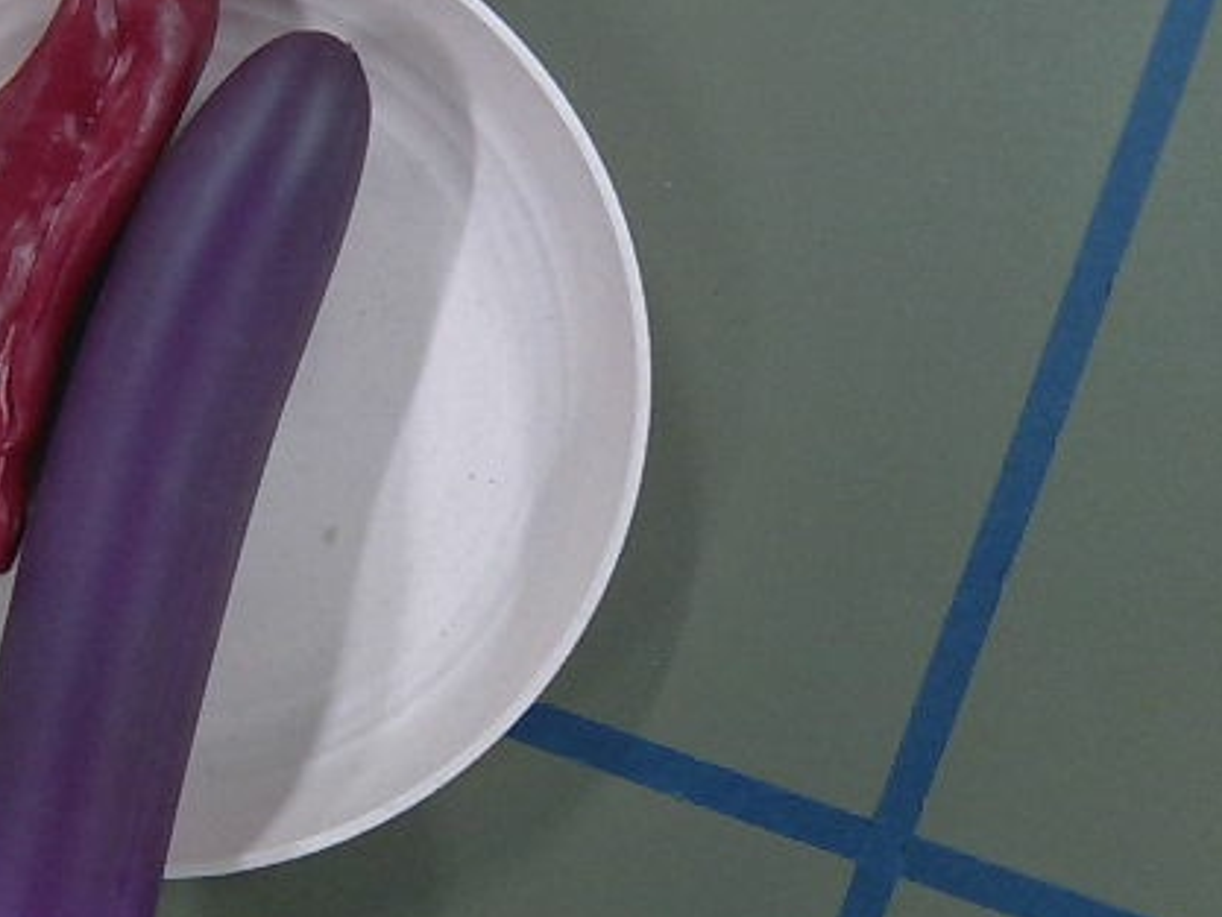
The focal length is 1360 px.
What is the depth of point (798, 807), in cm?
30.0
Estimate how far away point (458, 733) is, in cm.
27.8
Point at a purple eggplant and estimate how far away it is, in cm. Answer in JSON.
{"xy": [206, 309], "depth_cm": 25.3}
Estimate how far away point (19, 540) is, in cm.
25.9
